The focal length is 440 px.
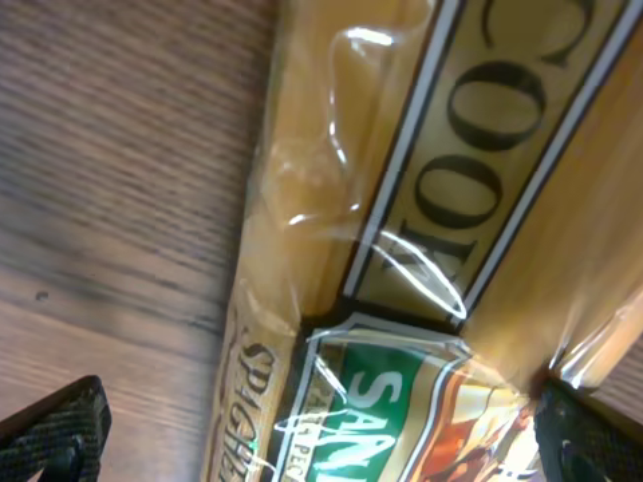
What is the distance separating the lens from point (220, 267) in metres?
0.097

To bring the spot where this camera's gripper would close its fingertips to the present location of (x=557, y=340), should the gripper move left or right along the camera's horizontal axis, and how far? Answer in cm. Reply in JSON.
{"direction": "right", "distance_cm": 5.0}

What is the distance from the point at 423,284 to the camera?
76mm

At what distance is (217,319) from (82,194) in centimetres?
4.0

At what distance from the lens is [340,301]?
2.95 inches

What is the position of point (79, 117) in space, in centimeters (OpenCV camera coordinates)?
(-4.5, -2.3, 8.0)

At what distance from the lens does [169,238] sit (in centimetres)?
9.3

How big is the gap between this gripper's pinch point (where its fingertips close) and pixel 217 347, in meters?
0.030

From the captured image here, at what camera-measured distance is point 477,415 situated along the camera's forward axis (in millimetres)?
87

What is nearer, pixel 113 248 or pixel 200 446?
pixel 113 248

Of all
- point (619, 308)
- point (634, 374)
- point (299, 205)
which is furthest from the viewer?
point (634, 374)

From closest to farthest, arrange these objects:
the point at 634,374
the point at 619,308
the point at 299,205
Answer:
the point at 299,205 → the point at 619,308 → the point at 634,374

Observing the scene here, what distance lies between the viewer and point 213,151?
84mm

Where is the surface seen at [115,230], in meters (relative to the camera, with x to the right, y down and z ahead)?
(-0.043, -0.002, 0.092)

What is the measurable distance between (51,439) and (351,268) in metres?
0.061

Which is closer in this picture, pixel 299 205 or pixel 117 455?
pixel 299 205

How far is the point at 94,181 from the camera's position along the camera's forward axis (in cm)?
8.6

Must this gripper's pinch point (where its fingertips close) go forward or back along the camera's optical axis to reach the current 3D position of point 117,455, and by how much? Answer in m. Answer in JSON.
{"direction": "forward", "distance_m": 0.034}

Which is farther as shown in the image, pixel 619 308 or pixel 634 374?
pixel 634 374

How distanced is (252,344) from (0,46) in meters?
0.068

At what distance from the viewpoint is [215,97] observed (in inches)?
3.09

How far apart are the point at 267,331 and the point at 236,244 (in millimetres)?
24

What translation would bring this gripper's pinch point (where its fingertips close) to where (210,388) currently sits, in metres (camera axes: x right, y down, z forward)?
(-0.029, 0.005, 0.020)

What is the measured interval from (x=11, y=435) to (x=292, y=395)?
45mm

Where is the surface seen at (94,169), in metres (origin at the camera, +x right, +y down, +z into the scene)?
(-0.044, -0.014, 0.085)

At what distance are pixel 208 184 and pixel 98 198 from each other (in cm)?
2.3

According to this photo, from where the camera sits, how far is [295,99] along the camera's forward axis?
0.067m
